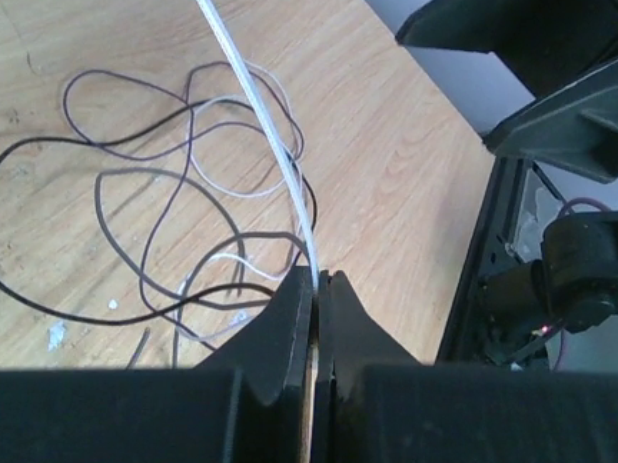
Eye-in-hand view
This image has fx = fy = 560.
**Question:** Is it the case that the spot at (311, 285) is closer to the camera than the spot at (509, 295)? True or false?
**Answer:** True.

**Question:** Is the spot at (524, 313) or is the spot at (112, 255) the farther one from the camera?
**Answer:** The spot at (524, 313).

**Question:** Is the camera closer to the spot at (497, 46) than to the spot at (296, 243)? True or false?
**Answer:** True.

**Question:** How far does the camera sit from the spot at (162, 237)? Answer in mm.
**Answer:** 360 mm.

